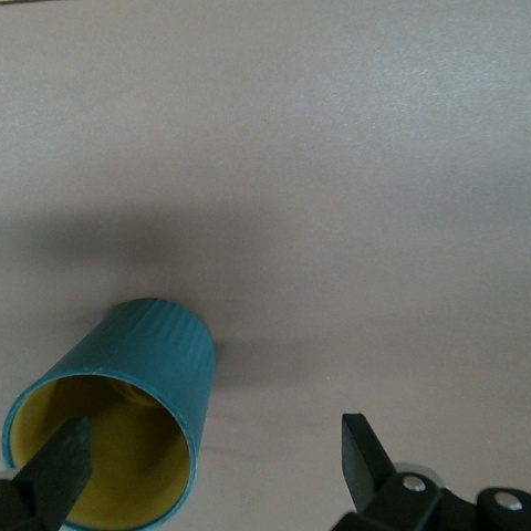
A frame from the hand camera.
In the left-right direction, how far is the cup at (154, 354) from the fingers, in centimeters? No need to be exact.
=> 3 centimeters to the left.
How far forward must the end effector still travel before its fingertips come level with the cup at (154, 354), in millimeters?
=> 30 millimeters.
